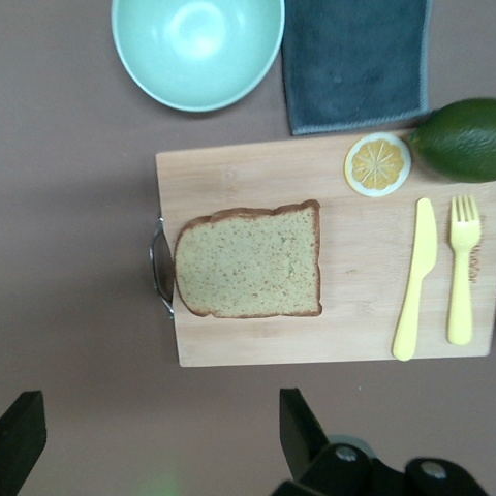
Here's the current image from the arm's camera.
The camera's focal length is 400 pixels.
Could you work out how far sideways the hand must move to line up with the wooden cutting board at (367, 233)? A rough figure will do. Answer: Laterally, the wooden cutting board lies away from the gripper tips by 19 centimeters right.
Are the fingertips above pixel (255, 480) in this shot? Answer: Yes.
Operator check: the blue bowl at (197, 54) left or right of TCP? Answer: Compared with the jaws, the blue bowl is off to the right.
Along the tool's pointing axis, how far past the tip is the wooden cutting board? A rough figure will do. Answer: Depth-wise, along the approach, the wooden cutting board lies in front of the fingers by 23 centimeters.
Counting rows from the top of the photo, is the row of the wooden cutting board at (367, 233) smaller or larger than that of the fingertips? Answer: The row number is smaller for the wooden cutting board at (367, 233).
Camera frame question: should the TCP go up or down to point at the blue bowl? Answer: For pointing at the blue bowl, the required shift in the wrist image is up.
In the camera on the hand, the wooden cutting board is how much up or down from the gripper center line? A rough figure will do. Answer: The gripper-frame vertical offset from the gripper line to the wooden cutting board comes out to 5 centimeters up.
